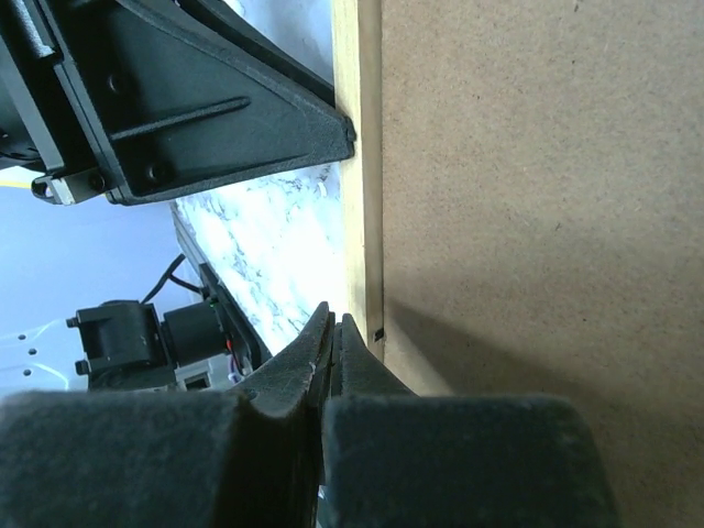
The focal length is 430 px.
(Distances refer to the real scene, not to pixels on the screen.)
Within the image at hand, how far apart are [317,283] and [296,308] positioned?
1.91 inches

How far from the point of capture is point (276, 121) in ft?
0.437

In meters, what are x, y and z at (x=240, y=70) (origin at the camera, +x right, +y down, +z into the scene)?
(-0.035, -0.059, 0.129)

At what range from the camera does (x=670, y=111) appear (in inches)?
2.63

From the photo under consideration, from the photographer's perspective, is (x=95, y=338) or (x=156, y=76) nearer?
(x=156, y=76)

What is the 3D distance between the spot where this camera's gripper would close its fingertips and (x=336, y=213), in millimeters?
59

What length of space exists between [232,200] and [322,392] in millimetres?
285

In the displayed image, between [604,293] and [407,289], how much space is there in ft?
0.222

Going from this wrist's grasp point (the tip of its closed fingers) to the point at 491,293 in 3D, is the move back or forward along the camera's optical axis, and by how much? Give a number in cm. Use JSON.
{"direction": "back", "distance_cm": 3.8}

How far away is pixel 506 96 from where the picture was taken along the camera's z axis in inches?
3.64

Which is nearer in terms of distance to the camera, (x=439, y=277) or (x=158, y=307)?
(x=439, y=277)

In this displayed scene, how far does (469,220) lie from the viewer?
0.111 meters

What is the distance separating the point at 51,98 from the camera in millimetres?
135

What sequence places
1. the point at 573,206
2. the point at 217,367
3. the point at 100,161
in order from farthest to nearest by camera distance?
the point at 217,367, the point at 100,161, the point at 573,206

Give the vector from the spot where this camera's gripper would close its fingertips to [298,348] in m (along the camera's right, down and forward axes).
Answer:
(-0.008, 0.001, -0.041)

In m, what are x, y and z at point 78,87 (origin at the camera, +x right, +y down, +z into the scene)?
(-0.085, -0.055, 0.131)

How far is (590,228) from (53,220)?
71.5 centimetres

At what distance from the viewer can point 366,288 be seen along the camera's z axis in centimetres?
15.2

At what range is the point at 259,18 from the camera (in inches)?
8.15

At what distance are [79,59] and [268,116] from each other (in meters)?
0.059

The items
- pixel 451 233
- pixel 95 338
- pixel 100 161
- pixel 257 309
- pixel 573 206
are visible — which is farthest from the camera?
pixel 95 338

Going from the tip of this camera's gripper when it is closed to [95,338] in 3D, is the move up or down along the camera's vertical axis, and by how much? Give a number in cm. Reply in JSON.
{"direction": "down", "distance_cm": 4.6}

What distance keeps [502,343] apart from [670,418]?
40mm

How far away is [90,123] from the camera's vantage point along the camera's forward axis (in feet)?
0.445

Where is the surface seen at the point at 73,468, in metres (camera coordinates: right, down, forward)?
(-0.020, 0.014, 0.031)

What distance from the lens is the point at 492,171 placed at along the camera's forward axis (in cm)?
10.1

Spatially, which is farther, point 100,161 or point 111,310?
point 111,310
